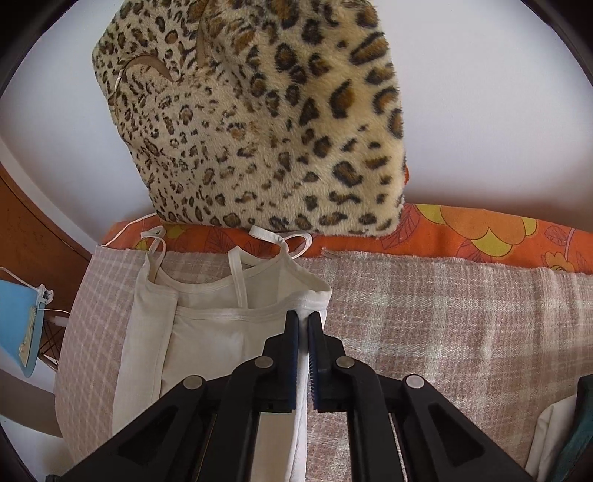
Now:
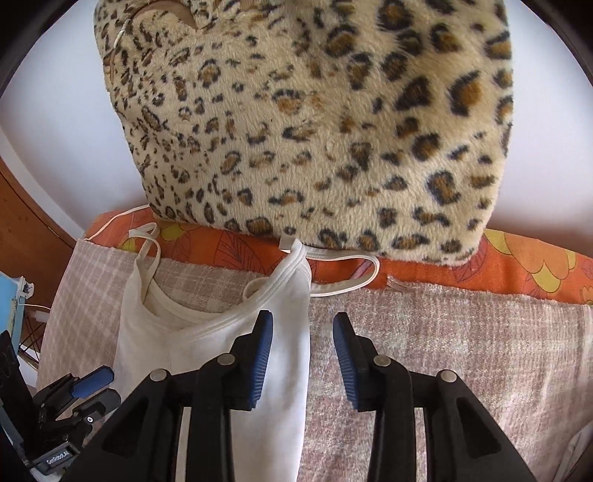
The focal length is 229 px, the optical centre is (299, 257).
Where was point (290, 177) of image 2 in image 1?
[246, 182]
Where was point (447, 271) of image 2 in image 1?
[375, 241]
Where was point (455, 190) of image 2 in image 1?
[356, 173]
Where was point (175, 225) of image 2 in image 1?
[176, 226]
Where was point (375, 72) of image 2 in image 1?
[283, 102]
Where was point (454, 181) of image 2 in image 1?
[353, 167]
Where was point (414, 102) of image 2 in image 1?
[309, 117]
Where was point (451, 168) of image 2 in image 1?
[347, 158]
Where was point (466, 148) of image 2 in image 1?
[354, 140]
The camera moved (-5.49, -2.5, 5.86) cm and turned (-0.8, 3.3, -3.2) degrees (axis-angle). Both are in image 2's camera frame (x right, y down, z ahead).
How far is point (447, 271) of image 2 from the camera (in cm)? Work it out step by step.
Same point in image 1: (375, 241)
Lens distortion: too large to triangulate
Estimated depth ≈ 14.7 cm
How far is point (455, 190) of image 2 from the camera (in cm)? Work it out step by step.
Same point in image 1: (356, 173)
Lens distortion: too large to triangulate
Estimated depth ≈ 11.0 cm
